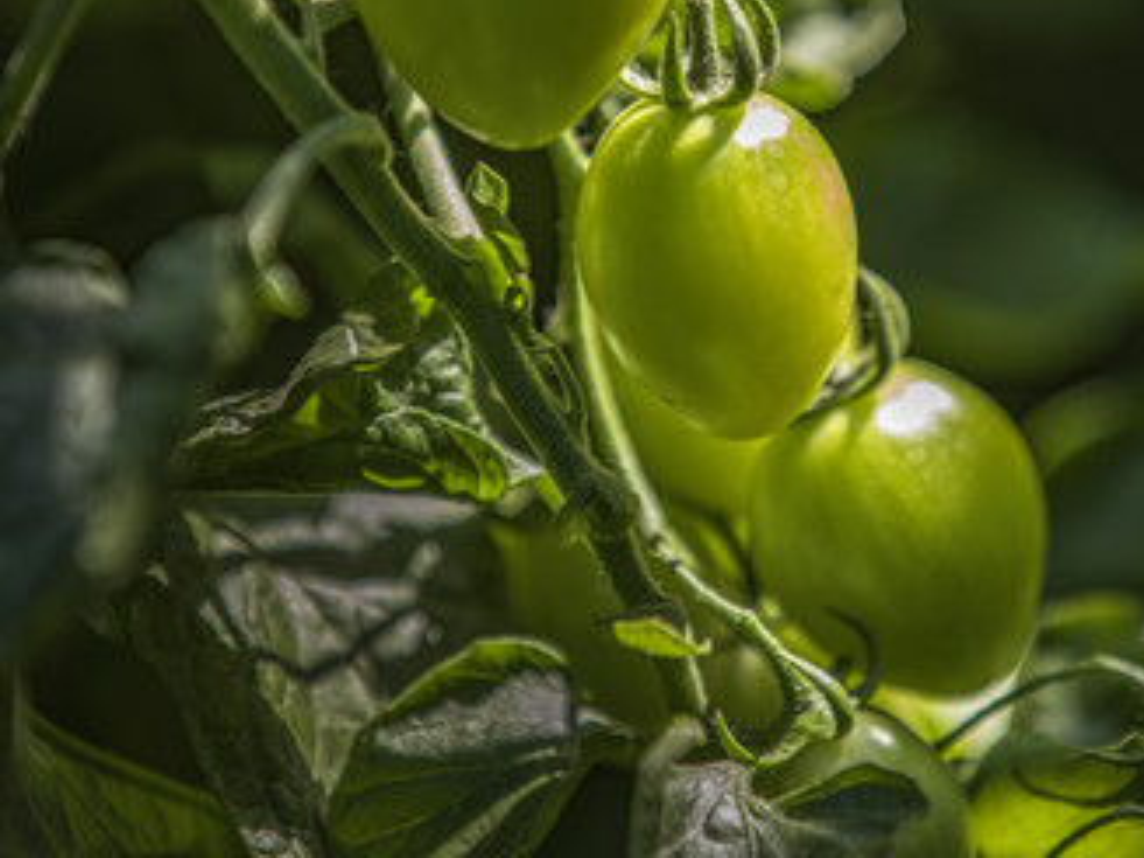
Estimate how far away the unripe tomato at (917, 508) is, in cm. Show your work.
Endpoints: (906, 360), (908, 692)
True span ≈ 3.6 cm
Apparent span = √((908 - 906)² + (692 - 360)²) = 332 px
Focal length ≈ 5140 px
Distance = focal length · true span / apparent span = 5140 · 3.6 / 332 = 55.7 cm
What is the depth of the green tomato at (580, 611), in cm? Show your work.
Endpoints: (528, 521), (643, 731)
True span ≈ 2.7 cm
Apparent span = √((643 - 528)² + (731 - 521)²) = 239 px
Distance = focal length · true span / apparent span = 5140 · 2.7 / 239 = 58.1 cm
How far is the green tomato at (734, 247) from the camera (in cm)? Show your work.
Endpoints: (757, 94), (757, 439)
True span ≈ 3.6 cm
Apparent span = 439 - 94 = 345 px
Distance = focal length · true span / apparent span = 5140 · 3.6 / 345 = 53.6 cm
